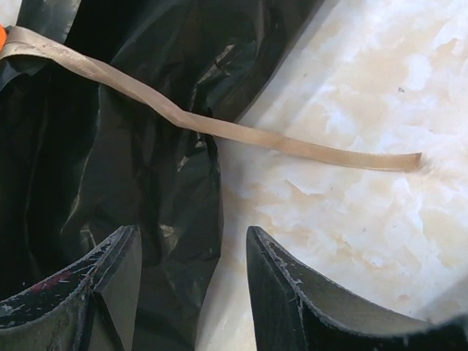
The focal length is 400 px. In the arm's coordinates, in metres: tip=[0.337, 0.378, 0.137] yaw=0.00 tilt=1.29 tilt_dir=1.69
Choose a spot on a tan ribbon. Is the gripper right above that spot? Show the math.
Tan ribbon: at (26, 43)
Where the gripper would land: (263, 280)
Offset right in the picture ≈ -0.085 m
Offset up in the picture ≈ 0.104 m
Picture right, in the arm's axes = (cos(yaw), sin(yaw)) = (cos(0.00), sin(0.00)) = (1.000, 0.000)
Picture up, in the arm's axes = (-sin(yaw), cos(yaw)) = (0.000, 1.000)
Move = offset right * picture right + offset up * picture up = -0.085 * (1.000, 0.000) + 0.104 * (0.000, 1.000) = (-0.085, 0.104) m
New position = tip + move = (0.337, 0.378) + (-0.085, 0.104) = (0.252, 0.482) m
Length of the move = sqrt((-0.085)^2 + 0.104^2) = 0.134 m
Lined up (within 0.02 m)? 0.134 >= 0.02, so no
